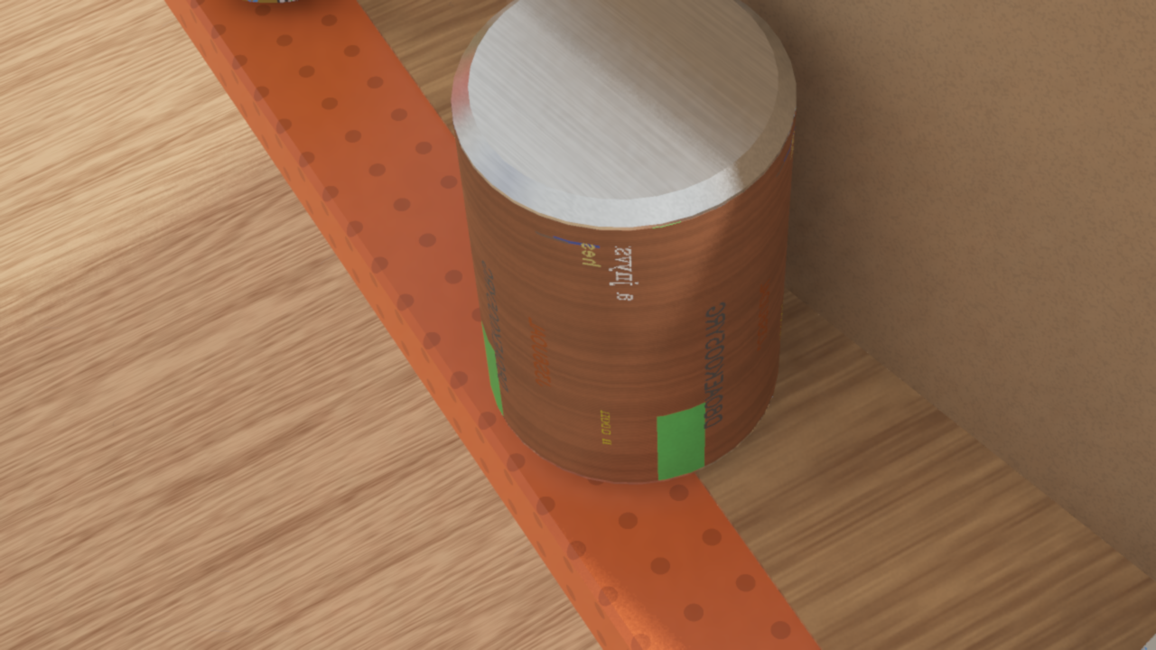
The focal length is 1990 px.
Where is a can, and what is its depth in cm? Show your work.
Pixel: (628, 226)
Endpoints: (470, 242), (787, 242)
Apparent span = 787 − 470 = 317 px
Actual span ≈ 7.1 cm
Distance = focal length × actual span / apparent span = 1990 × 7.1 / 317 = 44.6 cm
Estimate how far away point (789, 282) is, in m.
0.52
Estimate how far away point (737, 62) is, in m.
0.42
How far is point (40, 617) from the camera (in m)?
1.45
